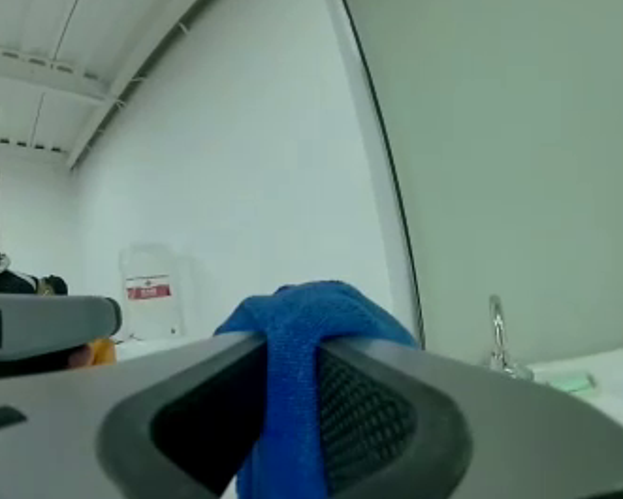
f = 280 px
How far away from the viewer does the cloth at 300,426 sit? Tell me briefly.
Depth: 10.4cm.
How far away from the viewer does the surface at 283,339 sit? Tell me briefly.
Depth: 10.2cm.
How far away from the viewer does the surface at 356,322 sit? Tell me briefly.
Depth: 10.9cm.
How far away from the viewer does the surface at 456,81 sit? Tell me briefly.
Depth: 77.6cm.
